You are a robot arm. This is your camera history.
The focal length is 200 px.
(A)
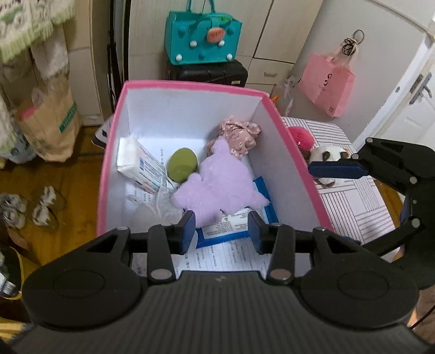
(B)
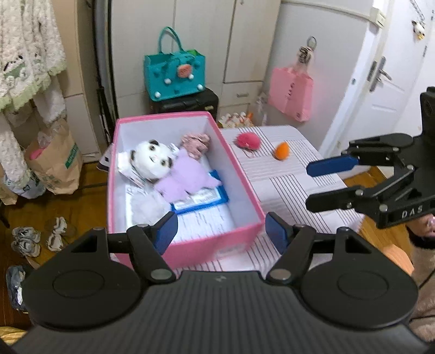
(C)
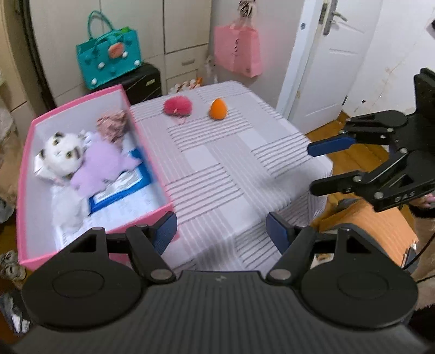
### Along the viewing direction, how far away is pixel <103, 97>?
Around 329 mm.

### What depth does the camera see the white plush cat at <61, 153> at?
Around 237 mm.

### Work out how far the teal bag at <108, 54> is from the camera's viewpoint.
Around 678 mm.

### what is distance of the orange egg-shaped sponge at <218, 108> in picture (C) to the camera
Around 437 mm.

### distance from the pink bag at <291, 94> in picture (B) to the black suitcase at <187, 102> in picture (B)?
Around 607 mm.

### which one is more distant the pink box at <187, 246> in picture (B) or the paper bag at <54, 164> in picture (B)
The paper bag.

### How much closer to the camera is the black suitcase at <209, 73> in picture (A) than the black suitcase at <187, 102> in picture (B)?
190 mm.

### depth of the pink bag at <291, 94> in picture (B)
Around 1097 mm.

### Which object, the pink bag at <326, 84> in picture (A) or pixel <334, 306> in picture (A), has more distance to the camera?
The pink bag at <326, 84> in picture (A).

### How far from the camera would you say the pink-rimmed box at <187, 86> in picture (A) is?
Around 254 mm.

